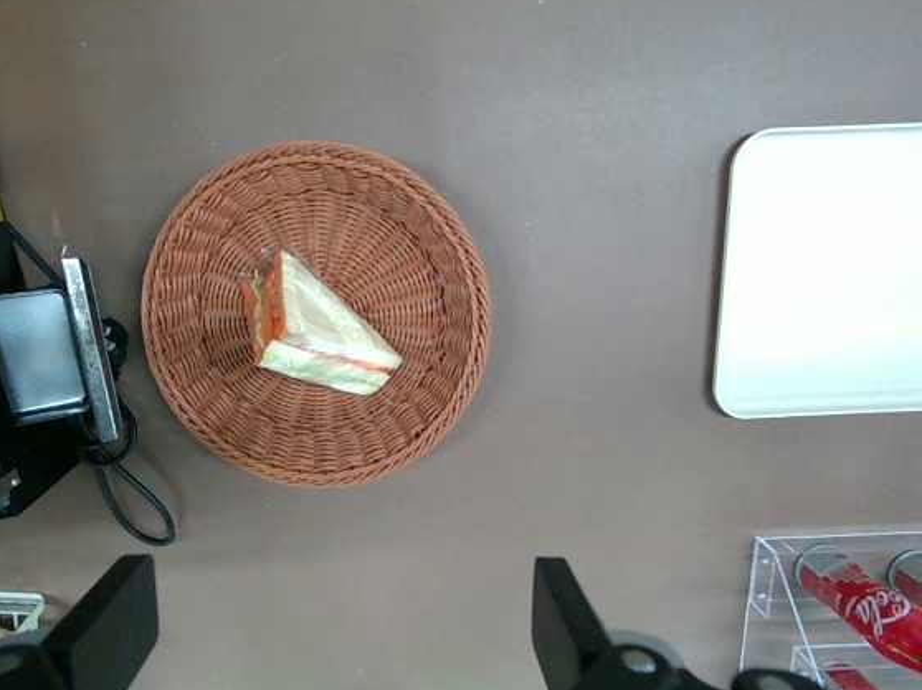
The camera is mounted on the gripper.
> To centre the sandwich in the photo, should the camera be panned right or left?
left
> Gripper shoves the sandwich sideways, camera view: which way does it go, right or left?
left
